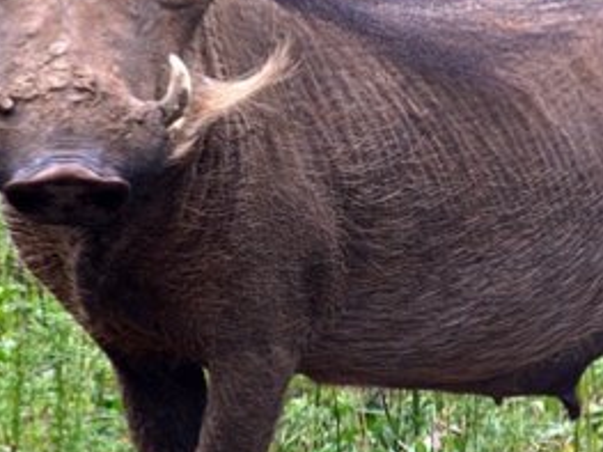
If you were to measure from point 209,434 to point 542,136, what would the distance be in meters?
1.03

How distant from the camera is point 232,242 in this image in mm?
7889

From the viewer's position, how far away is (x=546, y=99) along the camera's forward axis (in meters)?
8.78

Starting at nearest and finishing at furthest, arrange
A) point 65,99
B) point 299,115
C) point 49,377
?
point 65,99 → point 299,115 → point 49,377

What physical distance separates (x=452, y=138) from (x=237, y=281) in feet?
2.78

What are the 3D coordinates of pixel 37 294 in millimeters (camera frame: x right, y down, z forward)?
(-515, 134, 10345)

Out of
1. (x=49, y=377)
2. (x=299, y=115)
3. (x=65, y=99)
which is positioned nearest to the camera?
(x=65, y=99)

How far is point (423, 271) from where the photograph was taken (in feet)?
27.9

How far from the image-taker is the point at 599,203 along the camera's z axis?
8.78 meters

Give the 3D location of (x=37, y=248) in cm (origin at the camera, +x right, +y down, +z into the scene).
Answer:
(-40, 3, 795)

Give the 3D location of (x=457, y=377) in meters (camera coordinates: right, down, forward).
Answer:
(0.26, 0.25, 8.75)

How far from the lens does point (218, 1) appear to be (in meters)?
8.14

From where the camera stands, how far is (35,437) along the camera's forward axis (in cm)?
952

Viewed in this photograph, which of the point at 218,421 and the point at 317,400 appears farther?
the point at 317,400

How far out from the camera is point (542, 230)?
28.6ft

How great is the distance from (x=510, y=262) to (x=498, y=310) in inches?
3.2

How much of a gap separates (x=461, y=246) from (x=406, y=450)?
107 centimetres

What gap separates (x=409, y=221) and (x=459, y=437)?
1.31 metres

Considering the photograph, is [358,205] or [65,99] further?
[358,205]

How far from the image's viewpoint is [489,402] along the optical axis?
406 inches

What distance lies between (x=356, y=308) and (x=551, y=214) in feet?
1.67

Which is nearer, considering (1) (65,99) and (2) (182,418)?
(1) (65,99)

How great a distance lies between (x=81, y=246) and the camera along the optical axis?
25.5 feet
